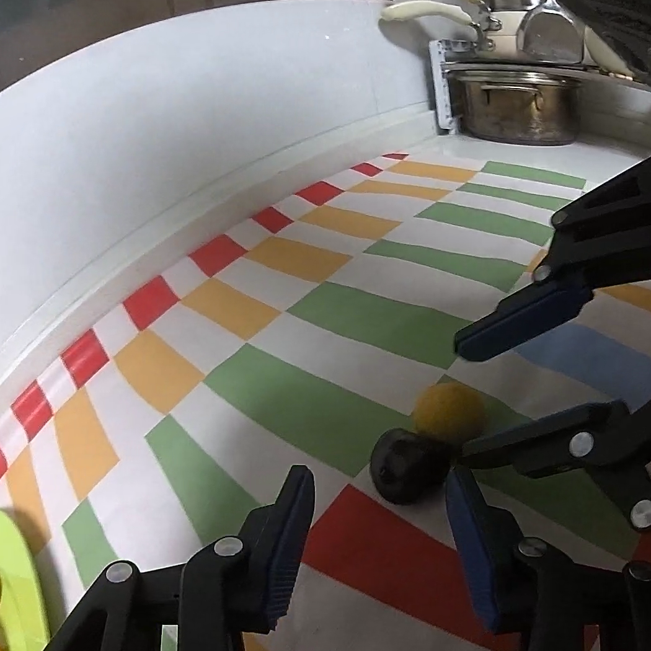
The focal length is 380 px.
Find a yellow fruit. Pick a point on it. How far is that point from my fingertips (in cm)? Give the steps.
Where the fingertips would meet: pixel (378, 478), depth: about 13.1 cm
Yellow fruit: pixel (449, 412), depth: about 13.9 cm
Forward = object depth - fingertip depth = 13.9 - 13.1 = 0.8 cm
Right of the fingertips: about 2.6 cm
Down from the fingertips: about -2.2 cm
Straight-line distance = sqrt(forward^2 + right^2 + down^2) = sqrt(0.8^2 + 2.6^2 + (-2.2)^2) = 3.5 cm
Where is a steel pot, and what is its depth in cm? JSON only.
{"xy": [521, 107], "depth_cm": 40.6}
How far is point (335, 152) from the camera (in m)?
0.388
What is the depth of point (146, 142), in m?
0.234
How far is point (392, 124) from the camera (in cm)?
44.5
